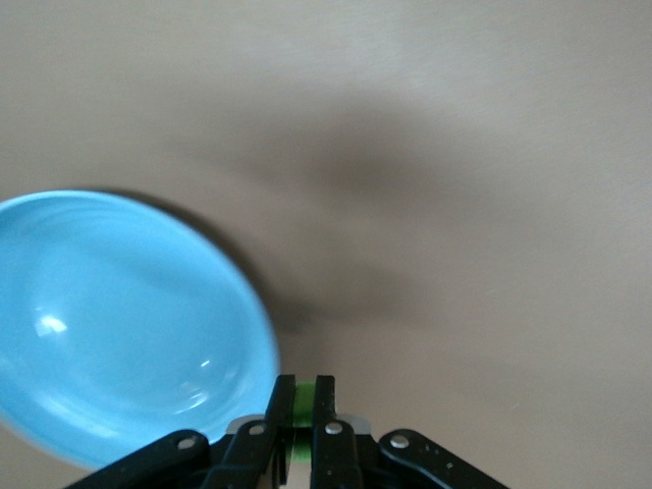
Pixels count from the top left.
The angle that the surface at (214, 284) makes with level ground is 17 deg.
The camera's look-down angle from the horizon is 68 deg.
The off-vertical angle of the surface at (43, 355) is 83 deg.
